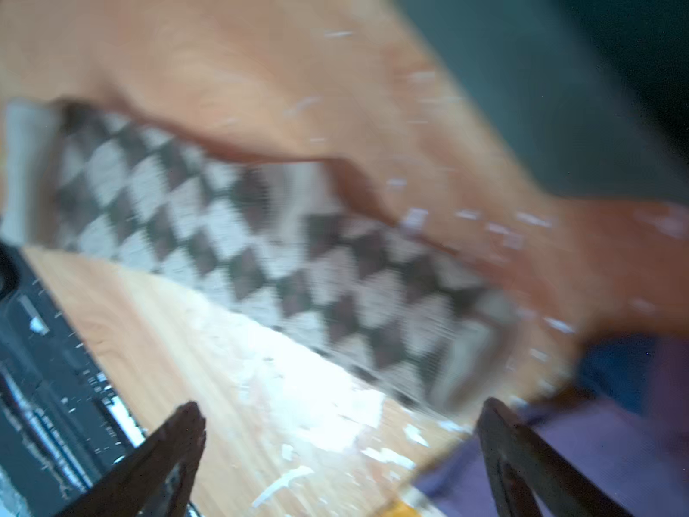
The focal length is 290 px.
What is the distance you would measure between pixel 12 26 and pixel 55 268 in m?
0.148

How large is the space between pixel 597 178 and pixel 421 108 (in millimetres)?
91

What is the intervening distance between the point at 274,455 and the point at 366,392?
0.076 metres

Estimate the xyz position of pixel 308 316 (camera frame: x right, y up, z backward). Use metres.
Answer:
(-0.021, -0.031, -0.169)

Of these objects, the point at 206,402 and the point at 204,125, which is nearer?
the point at 204,125

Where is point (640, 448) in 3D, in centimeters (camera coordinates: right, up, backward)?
(16.4, -9.8, -16.4)

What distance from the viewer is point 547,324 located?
171 mm

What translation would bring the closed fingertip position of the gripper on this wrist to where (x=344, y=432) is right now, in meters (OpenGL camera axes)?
(0.002, -0.057, -0.095)

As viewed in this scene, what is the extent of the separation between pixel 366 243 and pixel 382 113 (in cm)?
7.1

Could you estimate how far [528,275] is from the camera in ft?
0.552

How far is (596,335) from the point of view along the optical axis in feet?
0.554

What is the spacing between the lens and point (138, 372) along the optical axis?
0.202 meters

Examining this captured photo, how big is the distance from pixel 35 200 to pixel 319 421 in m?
0.205

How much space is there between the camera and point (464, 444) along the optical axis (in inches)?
7.20

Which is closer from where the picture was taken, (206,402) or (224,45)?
(224,45)

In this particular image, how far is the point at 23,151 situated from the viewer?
5.90 inches

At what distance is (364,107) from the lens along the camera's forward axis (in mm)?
166

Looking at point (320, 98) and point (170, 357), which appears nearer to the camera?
point (320, 98)

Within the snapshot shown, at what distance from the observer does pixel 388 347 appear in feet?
0.559

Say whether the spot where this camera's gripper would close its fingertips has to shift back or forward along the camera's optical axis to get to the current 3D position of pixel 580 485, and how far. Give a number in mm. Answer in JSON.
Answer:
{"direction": "back", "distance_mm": 33}

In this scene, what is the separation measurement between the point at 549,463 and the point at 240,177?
15.3 cm

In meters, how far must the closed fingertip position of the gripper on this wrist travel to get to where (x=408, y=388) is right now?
0.088

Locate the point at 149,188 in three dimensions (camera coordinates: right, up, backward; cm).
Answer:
(-11.5, 3.9, -16.9)

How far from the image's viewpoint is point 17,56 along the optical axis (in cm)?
18.4

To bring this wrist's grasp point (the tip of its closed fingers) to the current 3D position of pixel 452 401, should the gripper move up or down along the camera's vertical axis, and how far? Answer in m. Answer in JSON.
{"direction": "down", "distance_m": 0.028}
